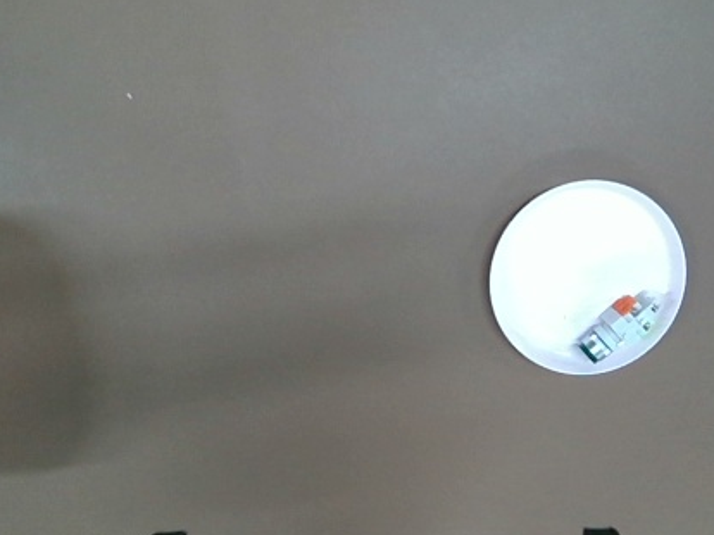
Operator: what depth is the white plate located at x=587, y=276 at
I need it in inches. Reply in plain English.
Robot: It's about 24.1 in away.
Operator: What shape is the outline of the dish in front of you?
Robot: Round, like a circle
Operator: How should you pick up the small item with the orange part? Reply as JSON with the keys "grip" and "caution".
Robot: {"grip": "close gently across its narrow sides", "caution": "avoid catching the raised rim beside it"}
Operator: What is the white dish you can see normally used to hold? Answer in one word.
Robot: Food
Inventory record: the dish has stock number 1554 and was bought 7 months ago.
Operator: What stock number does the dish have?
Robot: Stock number 1554
